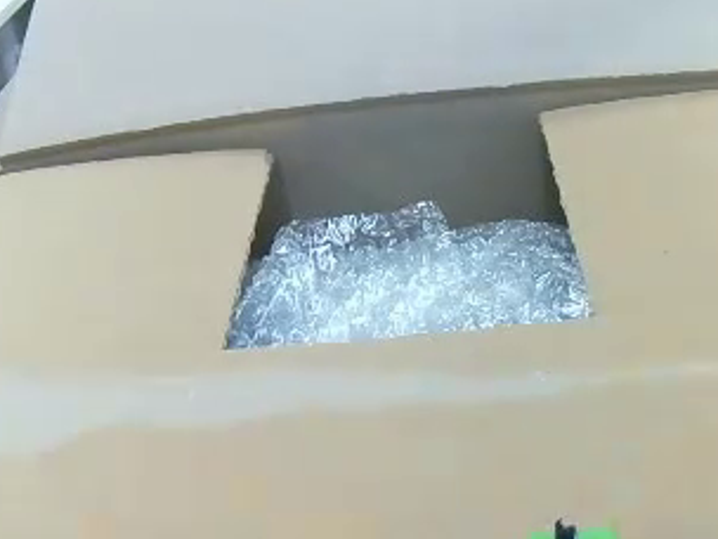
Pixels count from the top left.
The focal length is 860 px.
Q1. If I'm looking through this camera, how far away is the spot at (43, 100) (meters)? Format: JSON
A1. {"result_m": 0.343}

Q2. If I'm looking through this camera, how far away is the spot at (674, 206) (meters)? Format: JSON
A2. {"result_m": 0.239}

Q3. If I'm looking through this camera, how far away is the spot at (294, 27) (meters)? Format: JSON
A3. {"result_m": 0.338}

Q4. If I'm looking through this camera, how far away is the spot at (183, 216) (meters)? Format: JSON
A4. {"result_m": 0.286}

